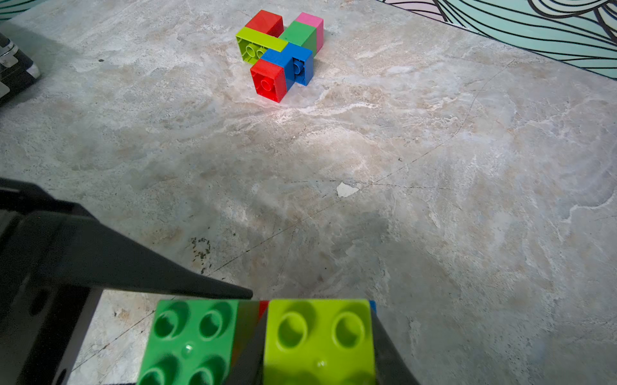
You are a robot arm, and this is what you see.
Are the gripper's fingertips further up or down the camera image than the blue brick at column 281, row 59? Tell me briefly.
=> In the camera image, the gripper's fingertips appear further down.
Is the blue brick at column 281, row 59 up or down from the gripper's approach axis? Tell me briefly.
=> Move the gripper up.
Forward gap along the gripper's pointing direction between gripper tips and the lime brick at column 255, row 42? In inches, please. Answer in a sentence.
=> For the fingertips to be even with the lime brick at column 255, row 42, the arm must advance 9.5in.
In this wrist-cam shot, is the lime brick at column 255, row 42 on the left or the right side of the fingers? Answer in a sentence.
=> With the gripper as reference, the lime brick at column 255, row 42 sits to the left.
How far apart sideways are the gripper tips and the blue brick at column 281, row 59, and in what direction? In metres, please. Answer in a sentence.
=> The horizontal offset in the image from the tool tip to the blue brick at column 281, row 59 is 0.039m left.
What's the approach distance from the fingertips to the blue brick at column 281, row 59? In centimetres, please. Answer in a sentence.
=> Along where the gripper points, the separation between its tips and the blue brick at column 281, row 59 is 21.8cm.
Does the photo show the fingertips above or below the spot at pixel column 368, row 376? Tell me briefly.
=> In the photo, the fingertips are above the spot at pixel column 368, row 376.
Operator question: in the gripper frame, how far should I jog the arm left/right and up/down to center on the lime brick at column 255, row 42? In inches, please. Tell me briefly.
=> Move the gripper 2.9in left and 4.7in up.
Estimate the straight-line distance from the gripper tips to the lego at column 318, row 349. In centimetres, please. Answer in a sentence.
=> Measured at the fingertips, my distance to the lego at column 318, row 349 is 3.7cm.
